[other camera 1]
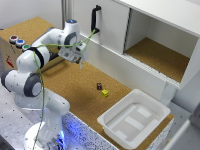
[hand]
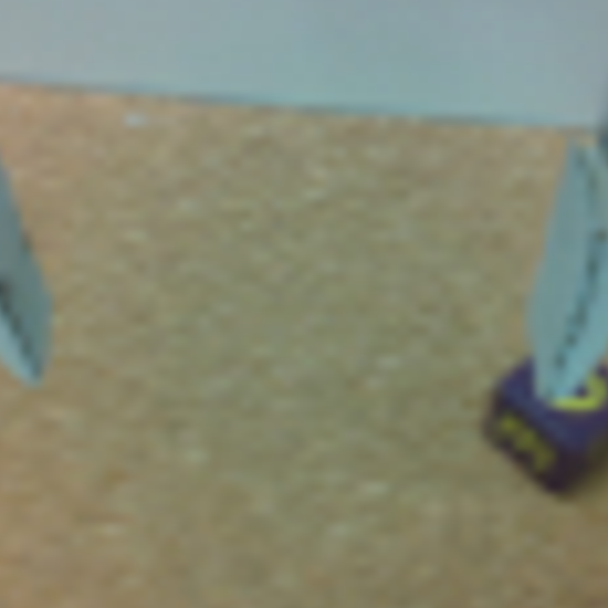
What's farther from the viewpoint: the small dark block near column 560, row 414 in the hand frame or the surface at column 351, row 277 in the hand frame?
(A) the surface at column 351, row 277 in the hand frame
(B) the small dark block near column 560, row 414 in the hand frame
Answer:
A
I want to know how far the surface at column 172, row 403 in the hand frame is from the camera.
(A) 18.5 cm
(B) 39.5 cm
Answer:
B
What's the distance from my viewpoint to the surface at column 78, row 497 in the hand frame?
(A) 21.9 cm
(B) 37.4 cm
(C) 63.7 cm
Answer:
B
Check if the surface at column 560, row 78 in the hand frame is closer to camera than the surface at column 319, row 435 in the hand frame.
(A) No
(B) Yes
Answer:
A
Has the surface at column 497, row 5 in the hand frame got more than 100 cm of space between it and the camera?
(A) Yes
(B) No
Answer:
B
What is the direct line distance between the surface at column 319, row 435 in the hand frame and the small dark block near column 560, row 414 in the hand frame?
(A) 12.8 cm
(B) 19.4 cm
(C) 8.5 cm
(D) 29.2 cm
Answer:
C
